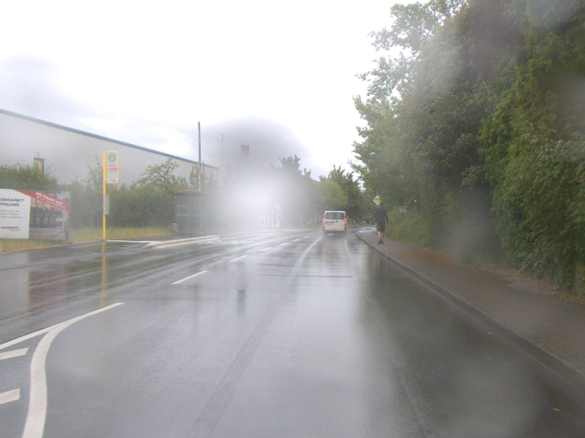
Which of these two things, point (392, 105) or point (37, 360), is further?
point (392, 105)

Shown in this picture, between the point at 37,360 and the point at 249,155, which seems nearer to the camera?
the point at 37,360

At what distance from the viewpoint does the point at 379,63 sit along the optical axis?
1423 inches

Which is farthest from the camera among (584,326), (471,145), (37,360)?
(471,145)

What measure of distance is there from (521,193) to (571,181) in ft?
6.88

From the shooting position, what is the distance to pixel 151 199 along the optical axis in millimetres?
41760

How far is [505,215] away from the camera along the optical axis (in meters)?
14.0

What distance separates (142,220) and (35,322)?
1595 cm

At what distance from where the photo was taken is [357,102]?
43256mm

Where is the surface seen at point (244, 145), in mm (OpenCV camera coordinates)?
(-4467, -6600, 63933)

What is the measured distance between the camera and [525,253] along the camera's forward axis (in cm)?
1126

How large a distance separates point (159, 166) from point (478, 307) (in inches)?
1474

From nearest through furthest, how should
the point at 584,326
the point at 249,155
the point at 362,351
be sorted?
the point at 362,351, the point at 584,326, the point at 249,155

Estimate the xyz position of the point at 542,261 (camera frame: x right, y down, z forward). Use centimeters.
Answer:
(404, 66, 1081)

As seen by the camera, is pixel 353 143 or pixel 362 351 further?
pixel 353 143

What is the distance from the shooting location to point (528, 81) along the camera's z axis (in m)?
11.3

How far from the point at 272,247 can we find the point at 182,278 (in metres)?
13.9

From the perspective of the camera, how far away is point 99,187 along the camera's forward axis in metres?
36.1

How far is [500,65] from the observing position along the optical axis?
15538 millimetres

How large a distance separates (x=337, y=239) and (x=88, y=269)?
2009cm

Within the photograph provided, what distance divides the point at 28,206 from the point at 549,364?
23.0 m

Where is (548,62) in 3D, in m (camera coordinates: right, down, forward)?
(4.04, -2.36, 10.50)

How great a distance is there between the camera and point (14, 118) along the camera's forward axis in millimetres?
35132
